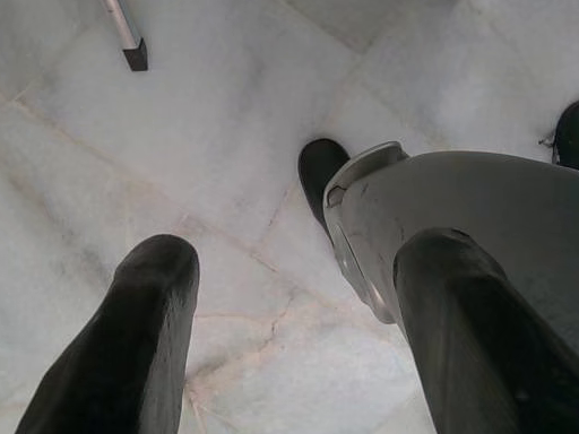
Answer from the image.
If I'm looking through this camera, how far away is the spot at pixel <275, 288>? A rough figure will do.
Answer: ~615 millimeters
I'd like to know the distance between the spot at pixel <240, 200> and the spot at pixel <46, 126>. A rough figure will do.
Answer: ~269 millimeters
The spot at pixel <553, 92> is how far from the camera? A rough figure will do.
Answer: ~576 millimeters
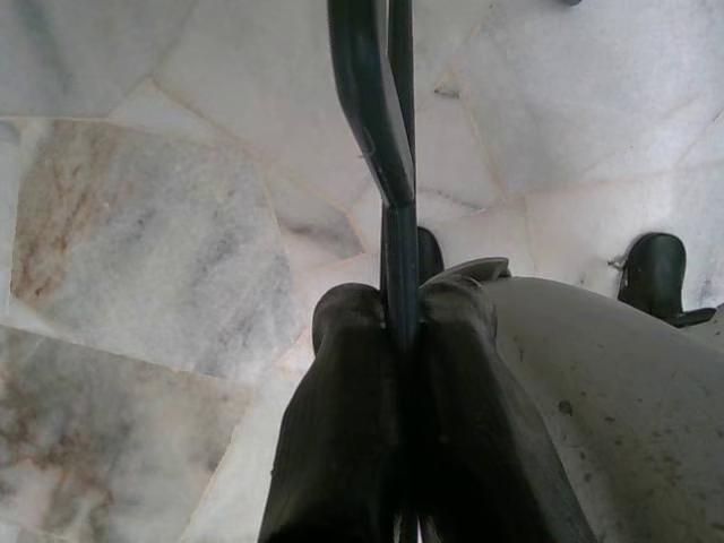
If I'm looking through this camera, how far away is the spot at pixel <397, 198>? A rough figure will do.
Answer: ~67 millimeters
I'd like to know the distance between the spot at pixel <267, 289> and the spot at pixel <14, 165>. A rough figure will do.
Answer: ~400 millimeters
The spot at pixel <267, 289> is how far from the camera? A rough figure will do.
Answer: ~635 millimeters
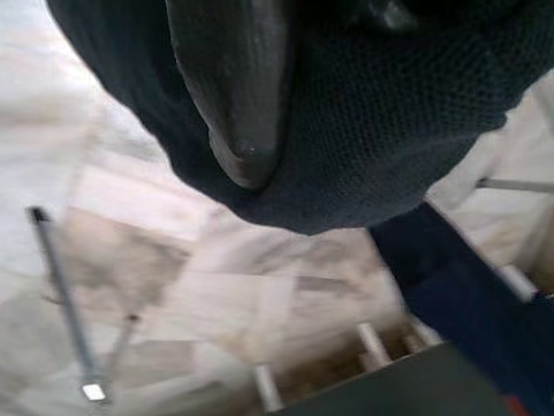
If I'm looking through this camera, how far away is the spot at pixel <339, 89>? A rough figure will do.
Answer: ~66 millimeters
I'd like to know the distance between the spot at pixel <339, 193> and the spot at pixel <275, 69>. A rough figure will do.
Answer: ~26 millimeters
The spot at pixel <275, 69> is how far from the camera? A rough figure will do.
Answer: ~65 millimeters
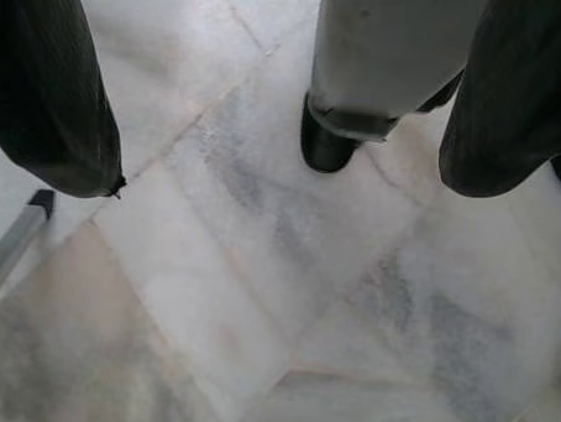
If I'm looking through this camera, how far away is the spot at pixel <513, 308>? A rough figure will do.
Answer: ~634 millimeters
I'd like to know the distance between the spot at pixel <271, 245> and the spot at pixel <391, 404>. A rough figure will do.
Answer: ~250 millimeters
The spot at pixel <382, 267> is how far from the camera? A rough figure will do.
Answer: ~628 millimeters
